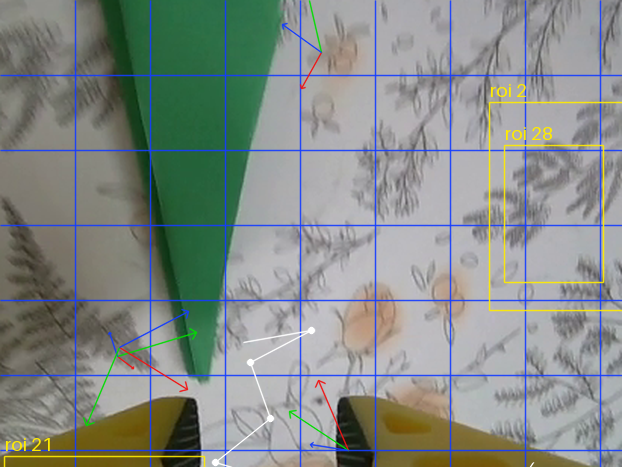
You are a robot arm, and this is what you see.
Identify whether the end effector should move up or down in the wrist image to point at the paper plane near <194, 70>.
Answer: Up
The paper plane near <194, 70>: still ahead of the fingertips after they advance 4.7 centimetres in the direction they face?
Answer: Yes
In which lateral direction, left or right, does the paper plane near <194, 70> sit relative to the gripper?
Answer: Left
